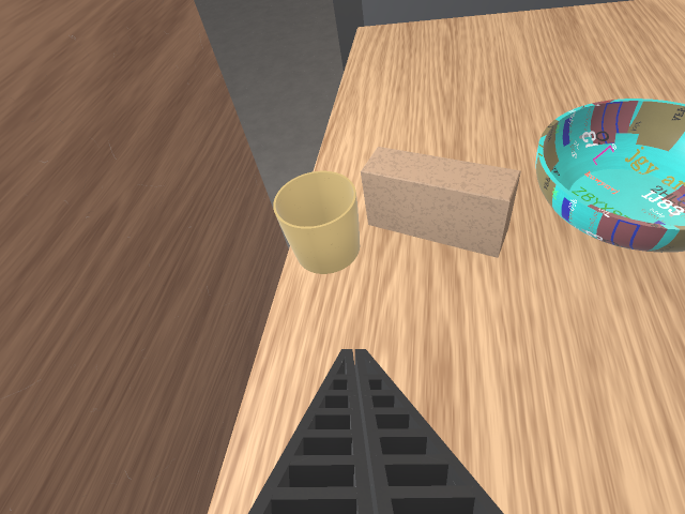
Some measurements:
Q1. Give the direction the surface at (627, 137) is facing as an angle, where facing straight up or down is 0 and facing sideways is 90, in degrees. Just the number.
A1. 54

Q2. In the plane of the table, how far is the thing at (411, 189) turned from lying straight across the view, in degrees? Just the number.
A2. 27

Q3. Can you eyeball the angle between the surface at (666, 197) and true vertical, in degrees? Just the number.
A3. 90

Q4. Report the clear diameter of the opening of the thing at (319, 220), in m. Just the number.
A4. 0.06

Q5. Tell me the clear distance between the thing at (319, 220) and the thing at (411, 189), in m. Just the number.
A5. 0.01

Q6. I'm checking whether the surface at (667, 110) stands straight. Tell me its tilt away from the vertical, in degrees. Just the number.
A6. 3

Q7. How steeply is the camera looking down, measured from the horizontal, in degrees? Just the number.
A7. 49

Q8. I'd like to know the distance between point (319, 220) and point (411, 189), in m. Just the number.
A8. 0.09

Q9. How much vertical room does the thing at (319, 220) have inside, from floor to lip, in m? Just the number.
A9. 0.05

